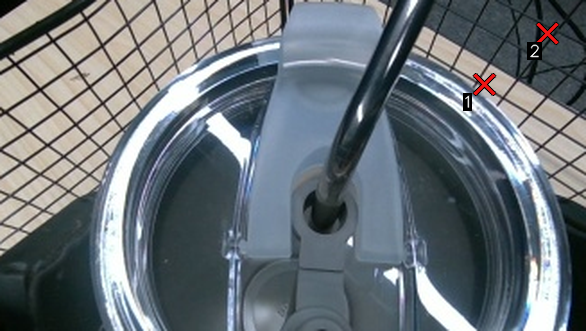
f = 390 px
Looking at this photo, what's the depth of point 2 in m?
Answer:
The estimated depth of point 2 from the camera is 1.15 meters.
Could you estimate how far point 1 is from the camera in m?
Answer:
Point 1 lies at roughly 0.30 meters from the camera.
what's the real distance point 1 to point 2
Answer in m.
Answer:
As the crow flies, point 1 to point 2 is 1.09 meters.
